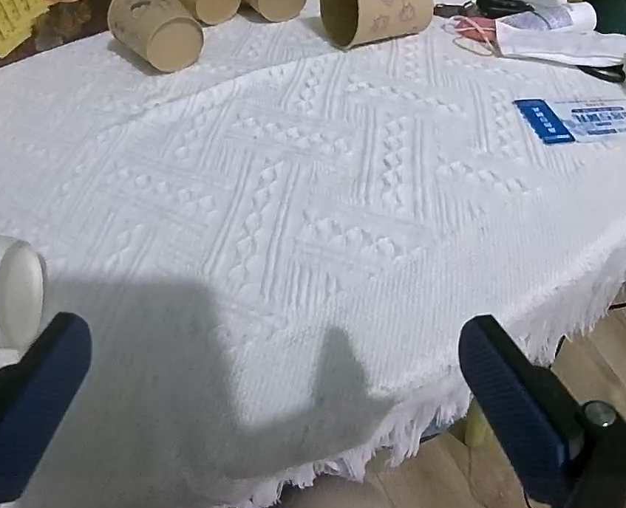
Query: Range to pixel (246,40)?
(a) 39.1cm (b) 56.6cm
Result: (a) 39.1cm
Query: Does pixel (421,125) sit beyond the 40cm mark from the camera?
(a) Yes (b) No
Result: (b) No
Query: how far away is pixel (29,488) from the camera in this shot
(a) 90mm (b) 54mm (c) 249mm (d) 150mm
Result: (d) 150mm
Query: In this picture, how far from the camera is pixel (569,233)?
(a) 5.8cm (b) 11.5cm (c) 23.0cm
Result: (c) 23.0cm
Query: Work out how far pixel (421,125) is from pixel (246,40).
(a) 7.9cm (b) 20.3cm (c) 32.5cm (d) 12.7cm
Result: (b) 20.3cm
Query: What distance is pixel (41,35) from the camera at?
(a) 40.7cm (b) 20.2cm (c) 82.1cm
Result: (a) 40.7cm
